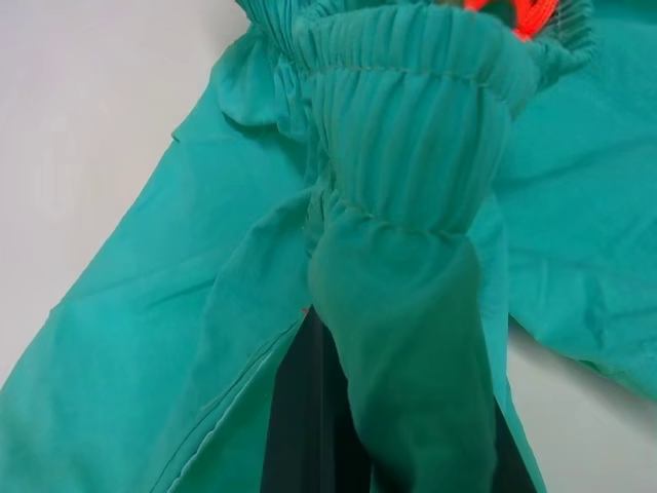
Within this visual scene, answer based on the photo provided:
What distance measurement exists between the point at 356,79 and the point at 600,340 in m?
0.115

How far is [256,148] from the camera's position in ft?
0.511

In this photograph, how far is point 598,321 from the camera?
0.418 feet

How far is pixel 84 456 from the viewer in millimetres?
129

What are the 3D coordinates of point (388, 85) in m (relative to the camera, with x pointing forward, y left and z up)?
(0.062, -0.009, 0.025)

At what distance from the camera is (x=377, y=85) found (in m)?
0.063

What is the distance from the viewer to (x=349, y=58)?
0.066 meters

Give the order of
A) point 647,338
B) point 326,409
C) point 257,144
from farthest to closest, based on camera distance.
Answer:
point 257,144 → point 647,338 → point 326,409

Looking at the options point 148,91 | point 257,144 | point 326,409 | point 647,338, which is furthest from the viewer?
point 148,91

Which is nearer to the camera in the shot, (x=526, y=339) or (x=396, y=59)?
(x=396, y=59)

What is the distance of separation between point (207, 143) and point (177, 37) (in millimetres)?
110

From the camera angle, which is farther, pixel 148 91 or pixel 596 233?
pixel 148 91

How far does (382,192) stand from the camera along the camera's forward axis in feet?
0.208

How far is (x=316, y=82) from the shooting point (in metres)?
0.072

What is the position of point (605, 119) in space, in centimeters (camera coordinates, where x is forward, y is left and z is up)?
(15.2, -10.5, 4.9)

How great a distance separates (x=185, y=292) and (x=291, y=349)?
0.085 m

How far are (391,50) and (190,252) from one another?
0.109m

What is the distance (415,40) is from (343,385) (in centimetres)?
5.3

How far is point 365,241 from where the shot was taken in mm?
62

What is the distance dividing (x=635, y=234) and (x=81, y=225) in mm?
229

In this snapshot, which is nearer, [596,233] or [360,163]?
[360,163]

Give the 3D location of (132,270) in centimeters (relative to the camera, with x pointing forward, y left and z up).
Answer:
(15.1, 7.3, -0.8)

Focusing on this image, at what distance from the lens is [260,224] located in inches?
5.20
